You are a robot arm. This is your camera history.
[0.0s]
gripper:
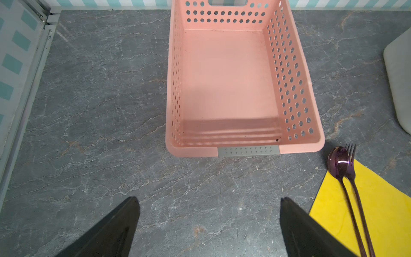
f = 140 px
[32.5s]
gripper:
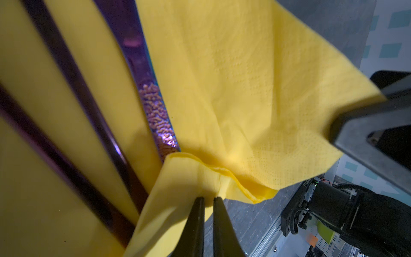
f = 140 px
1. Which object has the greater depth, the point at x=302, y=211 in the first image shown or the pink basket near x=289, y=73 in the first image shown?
The pink basket near x=289, y=73 in the first image shown.
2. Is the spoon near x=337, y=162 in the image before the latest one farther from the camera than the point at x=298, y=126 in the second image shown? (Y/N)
Y.
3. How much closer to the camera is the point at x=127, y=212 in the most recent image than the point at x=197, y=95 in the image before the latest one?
8.3 inches.
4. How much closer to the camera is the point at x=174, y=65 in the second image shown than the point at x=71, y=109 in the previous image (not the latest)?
8.1 inches.
